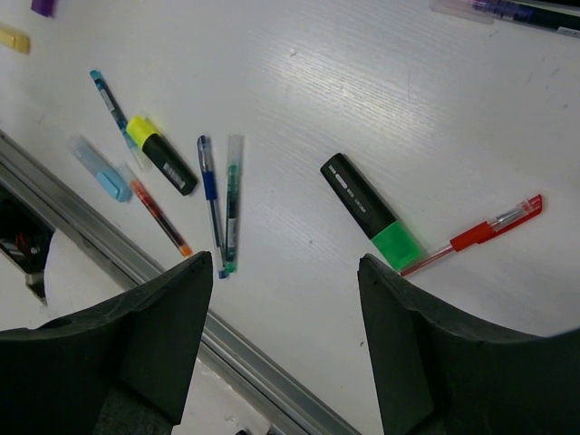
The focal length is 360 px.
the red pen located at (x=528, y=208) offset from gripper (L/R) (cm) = right 16.3
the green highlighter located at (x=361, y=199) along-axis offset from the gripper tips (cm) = 11.2
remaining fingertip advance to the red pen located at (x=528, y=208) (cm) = 7.8
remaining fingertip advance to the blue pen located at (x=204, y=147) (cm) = 20.4
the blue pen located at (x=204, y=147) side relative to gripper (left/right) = left
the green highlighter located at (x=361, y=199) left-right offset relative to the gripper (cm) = right 5.6
